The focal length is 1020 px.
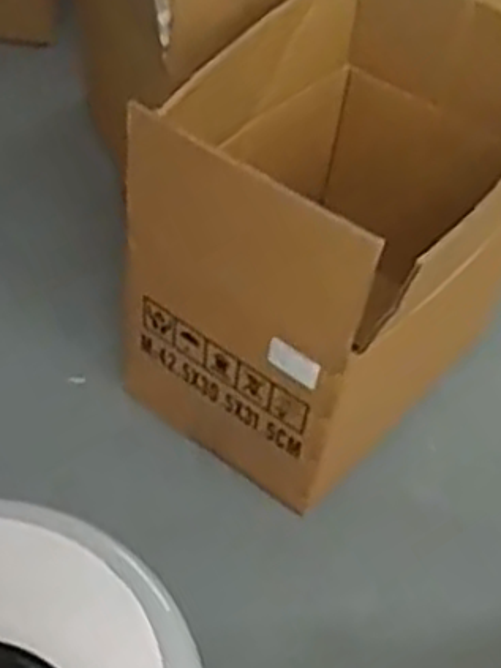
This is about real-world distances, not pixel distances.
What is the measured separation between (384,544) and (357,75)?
0.605 metres

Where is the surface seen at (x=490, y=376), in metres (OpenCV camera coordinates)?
(0.310, 0.056, 1.327)

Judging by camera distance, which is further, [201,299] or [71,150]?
[71,150]

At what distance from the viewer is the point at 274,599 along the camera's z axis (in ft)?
4.179

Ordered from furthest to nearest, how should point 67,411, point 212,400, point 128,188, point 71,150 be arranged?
point 71,150, point 67,411, point 212,400, point 128,188

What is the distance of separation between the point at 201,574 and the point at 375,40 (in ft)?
2.354

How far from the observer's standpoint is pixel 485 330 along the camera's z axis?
141.3cm

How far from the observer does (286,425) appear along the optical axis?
1162mm

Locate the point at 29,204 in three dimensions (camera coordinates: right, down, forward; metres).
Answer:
(-0.385, -0.224, 1.785)

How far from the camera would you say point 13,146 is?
71.57 inches

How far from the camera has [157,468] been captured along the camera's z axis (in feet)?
4.459

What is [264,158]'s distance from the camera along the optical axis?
135.4cm

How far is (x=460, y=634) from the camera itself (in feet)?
4.076

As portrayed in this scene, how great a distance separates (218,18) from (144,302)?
370 millimetres

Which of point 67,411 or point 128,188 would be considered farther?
point 67,411

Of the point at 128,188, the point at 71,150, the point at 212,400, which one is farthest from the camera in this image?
the point at 71,150

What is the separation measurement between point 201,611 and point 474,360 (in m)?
0.496

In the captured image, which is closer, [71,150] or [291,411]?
[291,411]

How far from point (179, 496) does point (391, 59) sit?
626 mm

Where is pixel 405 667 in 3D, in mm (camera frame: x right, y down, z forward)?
(190, 409, 1237)

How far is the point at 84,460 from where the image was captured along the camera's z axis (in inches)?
54.15

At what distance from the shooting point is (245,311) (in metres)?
1.099

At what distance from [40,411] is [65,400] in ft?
0.125
